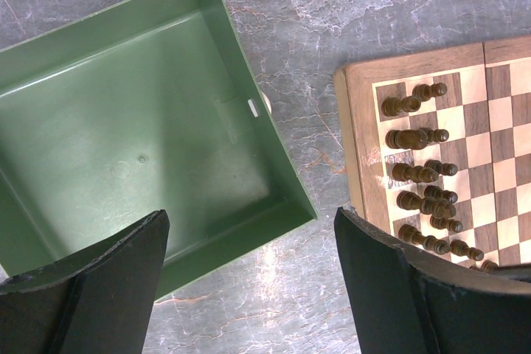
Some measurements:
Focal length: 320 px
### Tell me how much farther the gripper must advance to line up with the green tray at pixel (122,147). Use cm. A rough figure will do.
10 cm.

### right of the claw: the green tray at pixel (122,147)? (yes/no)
no

